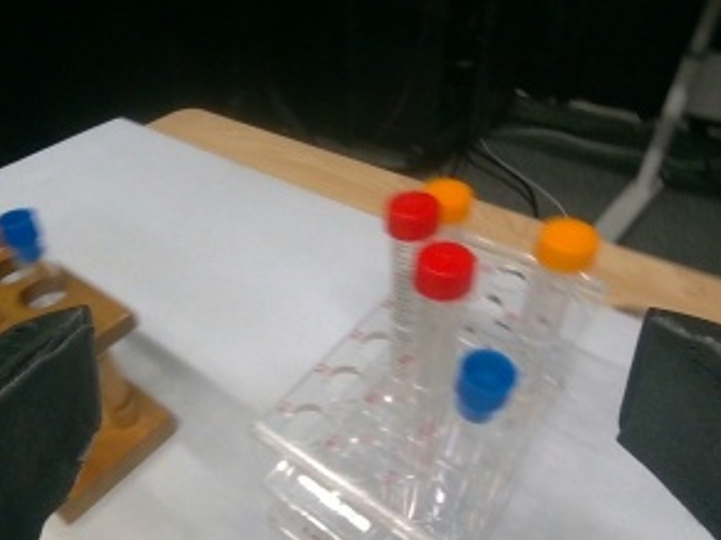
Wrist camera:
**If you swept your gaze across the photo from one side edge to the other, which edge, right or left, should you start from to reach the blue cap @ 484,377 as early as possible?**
Right

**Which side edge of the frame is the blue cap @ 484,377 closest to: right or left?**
Right

